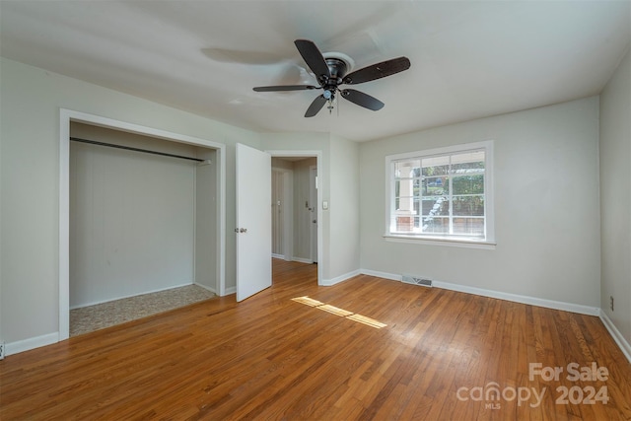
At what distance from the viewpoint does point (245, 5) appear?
1.49 m

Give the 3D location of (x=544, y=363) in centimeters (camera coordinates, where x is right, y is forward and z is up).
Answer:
(177, 195, -118)

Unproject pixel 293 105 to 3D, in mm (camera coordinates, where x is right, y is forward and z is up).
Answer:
(-254, 2902, 1198)

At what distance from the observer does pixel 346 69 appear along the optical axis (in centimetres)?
205

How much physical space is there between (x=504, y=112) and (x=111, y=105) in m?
4.51

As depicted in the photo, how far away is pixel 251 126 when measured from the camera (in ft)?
12.1

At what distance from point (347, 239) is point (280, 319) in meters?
1.98

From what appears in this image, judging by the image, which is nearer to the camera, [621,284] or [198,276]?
[621,284]

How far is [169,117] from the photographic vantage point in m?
3.03

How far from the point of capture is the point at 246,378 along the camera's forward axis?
5.94 feet

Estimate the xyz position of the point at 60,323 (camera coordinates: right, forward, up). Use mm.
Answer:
(-2322, 2307, -1033)

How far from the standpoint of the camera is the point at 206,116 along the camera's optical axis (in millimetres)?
3332

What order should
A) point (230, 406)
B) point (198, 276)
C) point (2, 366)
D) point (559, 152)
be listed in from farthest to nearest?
point (198, 276) → point (559, 152) → point (2, 366) → point (230, 406)

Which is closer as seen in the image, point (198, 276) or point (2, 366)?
point (2, 366)

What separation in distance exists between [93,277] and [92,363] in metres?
1.60

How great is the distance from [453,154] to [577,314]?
2.33m

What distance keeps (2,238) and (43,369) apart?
1.10m

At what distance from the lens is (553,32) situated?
1.73 meters

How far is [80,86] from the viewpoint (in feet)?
7.93

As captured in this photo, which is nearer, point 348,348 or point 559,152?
point 348,348

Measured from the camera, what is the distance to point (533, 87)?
8.27 feet

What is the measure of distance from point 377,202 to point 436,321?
7.23 ft

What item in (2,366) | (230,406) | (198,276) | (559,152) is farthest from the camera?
(198,276)
